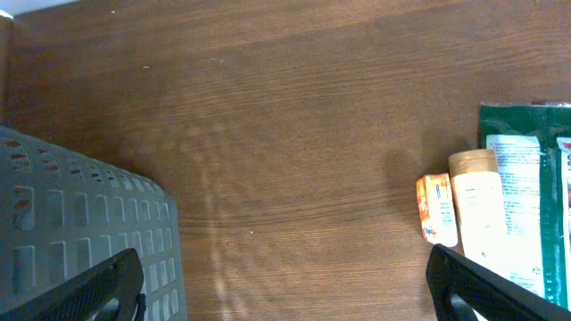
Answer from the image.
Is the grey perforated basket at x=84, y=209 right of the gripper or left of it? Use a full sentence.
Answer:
To grasp the grey perforated basket at x=84, y=209, the jaws have to slide left.
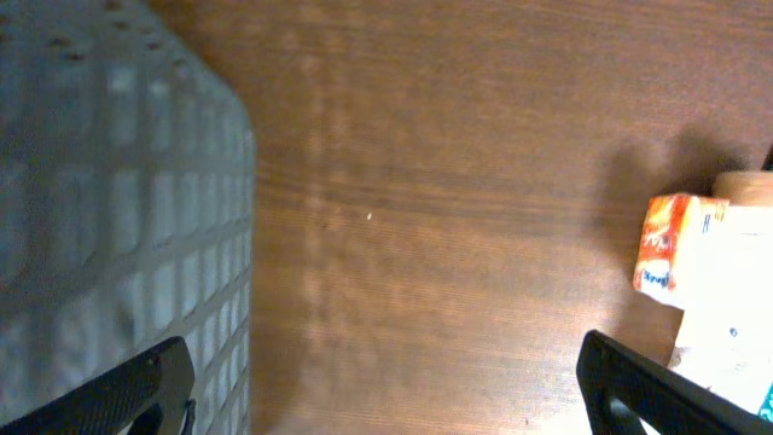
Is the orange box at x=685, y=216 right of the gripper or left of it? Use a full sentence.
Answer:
To grasp the orange box at x=685, y=216, the jaws have to slide right.
